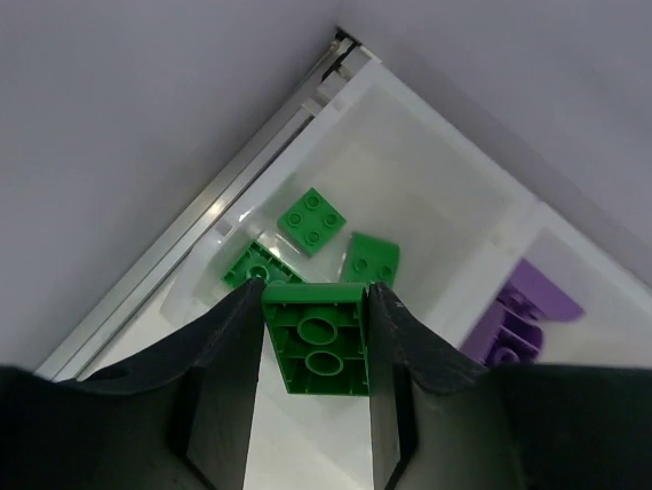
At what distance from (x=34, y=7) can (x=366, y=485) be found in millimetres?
264

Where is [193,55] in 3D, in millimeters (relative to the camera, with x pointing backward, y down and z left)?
(-225, -96, 67)

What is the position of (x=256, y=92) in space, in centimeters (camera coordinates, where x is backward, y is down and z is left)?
(-30.0, -10.3, 4.7)

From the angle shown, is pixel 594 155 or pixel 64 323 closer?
pixel 594 155

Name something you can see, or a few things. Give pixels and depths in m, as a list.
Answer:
- green brick [317,339]: 0.141 m
- tray [460,181]: 0.272 m

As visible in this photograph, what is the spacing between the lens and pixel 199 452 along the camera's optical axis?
77mm

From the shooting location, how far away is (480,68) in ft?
0.86

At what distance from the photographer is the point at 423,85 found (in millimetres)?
307

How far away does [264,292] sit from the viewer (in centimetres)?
13.8

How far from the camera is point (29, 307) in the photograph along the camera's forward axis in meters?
0.25

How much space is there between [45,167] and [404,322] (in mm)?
172

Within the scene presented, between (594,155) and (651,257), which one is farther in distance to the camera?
(651,257)

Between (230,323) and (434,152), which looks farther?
(434,152)

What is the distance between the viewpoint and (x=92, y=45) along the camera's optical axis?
16.5 cm

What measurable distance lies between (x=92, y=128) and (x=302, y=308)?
13.5 cm

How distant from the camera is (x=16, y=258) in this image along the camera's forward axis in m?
0.22

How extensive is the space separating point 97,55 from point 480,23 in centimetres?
18.8

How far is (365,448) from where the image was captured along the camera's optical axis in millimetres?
248
